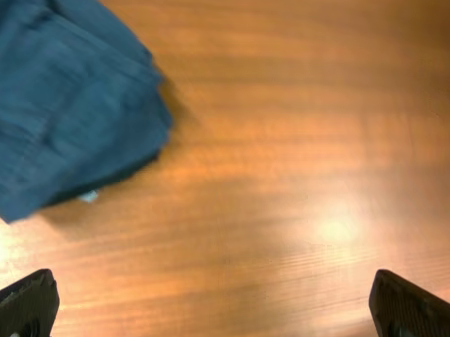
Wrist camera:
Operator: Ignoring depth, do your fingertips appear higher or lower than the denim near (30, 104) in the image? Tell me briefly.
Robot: The fingertips are lower in the image.
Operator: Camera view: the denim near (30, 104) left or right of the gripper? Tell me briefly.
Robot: Measured against the claw, the denim near (30, 104) lies left.
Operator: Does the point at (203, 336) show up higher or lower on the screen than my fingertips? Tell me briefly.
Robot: In the image, the point at (203, 336) appears lower than the fingertips.
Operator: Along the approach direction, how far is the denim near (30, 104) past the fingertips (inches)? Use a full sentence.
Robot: Measured along the approach axis, the fingertips are short of the denim near (30, 104) by 8.7 in.
